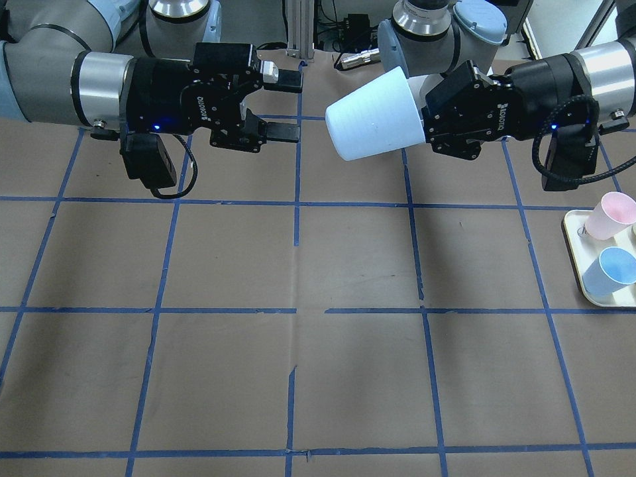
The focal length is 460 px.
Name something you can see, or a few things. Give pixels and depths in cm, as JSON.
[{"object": "cream plastic tray", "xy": [624, 269], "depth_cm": 87.0}, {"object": "pink plastic cup", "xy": [615, 212], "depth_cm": 94.1}, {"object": "aluminium frame post", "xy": [301, 13], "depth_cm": 109.2}]
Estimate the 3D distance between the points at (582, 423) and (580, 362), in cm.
10.8
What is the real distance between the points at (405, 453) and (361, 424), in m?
0.08
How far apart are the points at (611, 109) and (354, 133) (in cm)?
24.2
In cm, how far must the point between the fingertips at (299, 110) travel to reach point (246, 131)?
6.7
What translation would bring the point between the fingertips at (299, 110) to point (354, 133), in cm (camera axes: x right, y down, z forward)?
5.7, 3.8, -5.3
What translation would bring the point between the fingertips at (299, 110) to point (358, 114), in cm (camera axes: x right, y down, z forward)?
6.0, 2.1, -5.8
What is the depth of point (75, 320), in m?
0.83
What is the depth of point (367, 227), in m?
0.95
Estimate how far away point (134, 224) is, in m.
0.93
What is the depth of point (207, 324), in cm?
83.0
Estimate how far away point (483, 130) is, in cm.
48.0
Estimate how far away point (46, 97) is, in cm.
44.9
